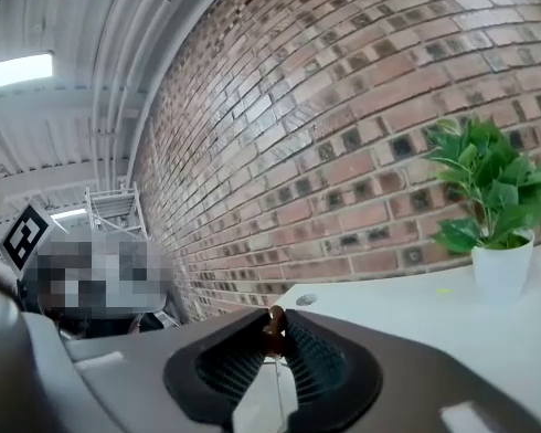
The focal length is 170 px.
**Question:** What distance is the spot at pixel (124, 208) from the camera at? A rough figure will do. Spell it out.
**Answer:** two hundred centimetres

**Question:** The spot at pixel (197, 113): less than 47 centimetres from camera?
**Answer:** no

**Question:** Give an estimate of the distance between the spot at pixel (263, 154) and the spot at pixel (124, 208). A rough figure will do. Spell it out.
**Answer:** two hundred fifty-six centimetres

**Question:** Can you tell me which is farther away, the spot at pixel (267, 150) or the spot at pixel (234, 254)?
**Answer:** the spot at pixel (234, 254)

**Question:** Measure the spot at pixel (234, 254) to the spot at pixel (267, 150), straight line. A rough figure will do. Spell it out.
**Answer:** forty-four centimetres

